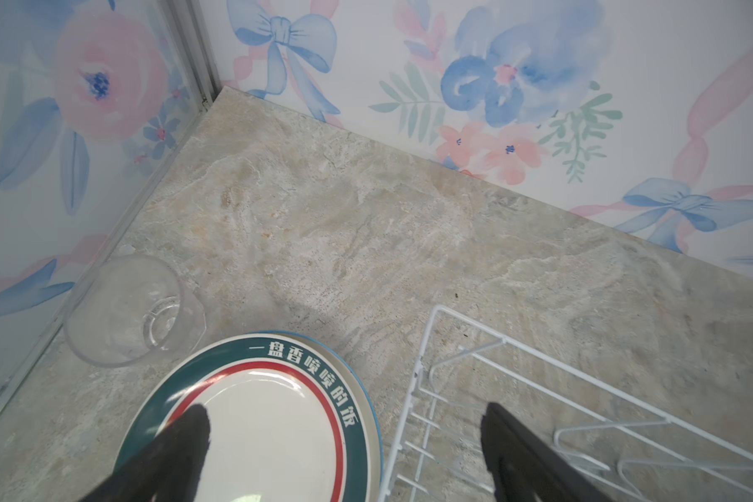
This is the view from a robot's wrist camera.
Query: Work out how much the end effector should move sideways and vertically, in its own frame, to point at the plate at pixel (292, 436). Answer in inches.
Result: It's 1.8 in left and 6.2 in down in the gripper's frame.
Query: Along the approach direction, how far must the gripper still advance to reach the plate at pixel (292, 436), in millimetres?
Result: Around 97 mm to go.
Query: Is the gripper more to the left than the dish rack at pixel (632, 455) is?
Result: yes
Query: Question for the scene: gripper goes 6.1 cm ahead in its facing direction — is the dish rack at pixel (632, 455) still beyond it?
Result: yes
